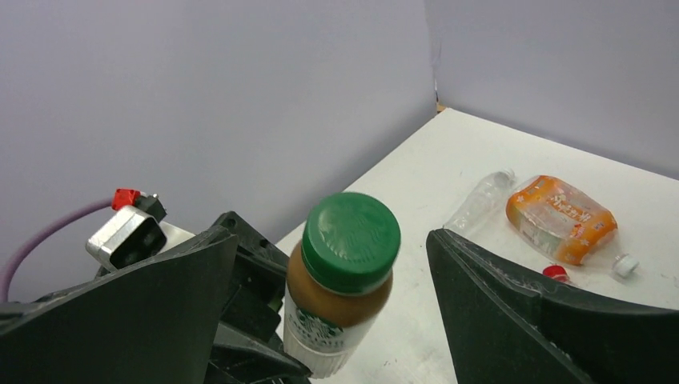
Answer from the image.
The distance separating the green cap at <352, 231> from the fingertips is 1.4 centimetres.
